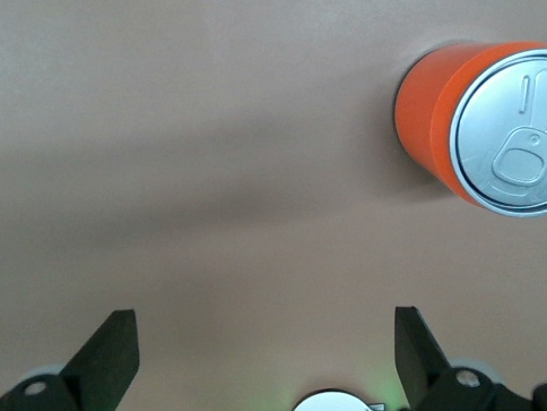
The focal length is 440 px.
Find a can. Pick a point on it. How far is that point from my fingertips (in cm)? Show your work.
Where the fingertips would meet: pixel (266, 314), depth ≈ 16.4 cm
Can: pixel (512, 123), depth ≈ 41.8 cm
Ahead = object depth - fingertip depth = 41.8 - 16.4 = 25.4 cm
Right of the fingertips ≈ 21.9 cm
Down from the fingertips ≈ -8.9 cm
Distance = √(ahead² + right² + down²) = √(25.4² + 21.9² + (-8.9)²) = 34.7 cm
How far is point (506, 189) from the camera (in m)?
0.435
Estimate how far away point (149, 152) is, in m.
0.635
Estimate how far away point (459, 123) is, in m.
0.420
